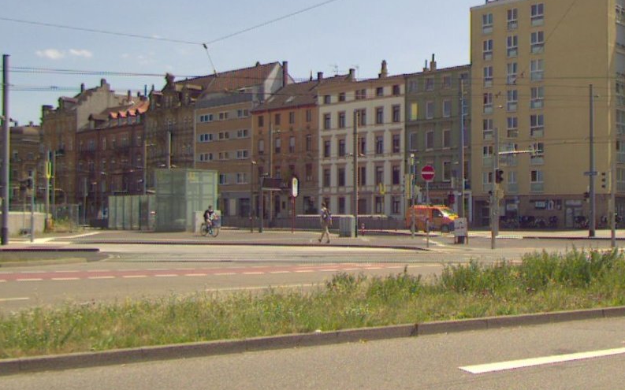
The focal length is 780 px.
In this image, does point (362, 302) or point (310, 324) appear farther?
point (362, 302)

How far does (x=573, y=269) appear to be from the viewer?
12.9 meters

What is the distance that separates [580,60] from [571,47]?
1566 millimetres

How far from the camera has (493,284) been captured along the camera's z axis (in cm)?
1162

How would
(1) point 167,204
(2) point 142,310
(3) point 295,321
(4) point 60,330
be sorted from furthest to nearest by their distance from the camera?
(1) point 167,204, (2) point 142,310, (3) point 295,321, (4) point 60,330

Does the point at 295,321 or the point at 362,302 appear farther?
the point at 362,302

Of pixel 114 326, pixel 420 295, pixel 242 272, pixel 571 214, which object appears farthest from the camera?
pixel 571 214

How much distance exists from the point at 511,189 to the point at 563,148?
8364 mm

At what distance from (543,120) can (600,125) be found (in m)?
6.04

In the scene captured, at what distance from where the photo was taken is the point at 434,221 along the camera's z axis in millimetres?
57042

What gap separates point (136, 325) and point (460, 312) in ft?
12.1

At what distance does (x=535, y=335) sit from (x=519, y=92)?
72.9 metres

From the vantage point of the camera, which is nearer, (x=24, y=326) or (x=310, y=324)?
(x=24, y=326)

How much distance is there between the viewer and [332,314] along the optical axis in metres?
9.04

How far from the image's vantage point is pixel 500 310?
30.8 ft

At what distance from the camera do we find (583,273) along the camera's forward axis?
11423mm

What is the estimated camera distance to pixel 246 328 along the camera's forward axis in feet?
26.4

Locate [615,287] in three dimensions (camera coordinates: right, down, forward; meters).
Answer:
(4.51, 1.34, 11.20)

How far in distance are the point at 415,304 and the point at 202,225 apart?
127 feet

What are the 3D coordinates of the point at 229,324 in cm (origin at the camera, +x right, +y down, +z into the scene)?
(-86, 133, 838)

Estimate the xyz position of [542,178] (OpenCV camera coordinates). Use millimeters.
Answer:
(23090, -1574, 75848)

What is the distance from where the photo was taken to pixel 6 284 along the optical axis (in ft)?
46.4

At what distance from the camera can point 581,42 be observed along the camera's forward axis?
240 feet
